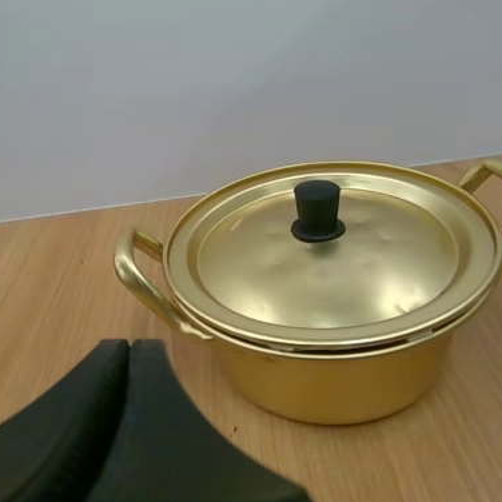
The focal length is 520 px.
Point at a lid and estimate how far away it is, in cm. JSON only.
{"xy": [310, 255], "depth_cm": 25.9}
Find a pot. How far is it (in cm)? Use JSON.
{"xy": [329, 279], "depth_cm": 24.3}
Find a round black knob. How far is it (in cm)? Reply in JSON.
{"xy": [317, 198], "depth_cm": 25.9}
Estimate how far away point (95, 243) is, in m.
0.462
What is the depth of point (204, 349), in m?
0.324
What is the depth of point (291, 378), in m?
0.238
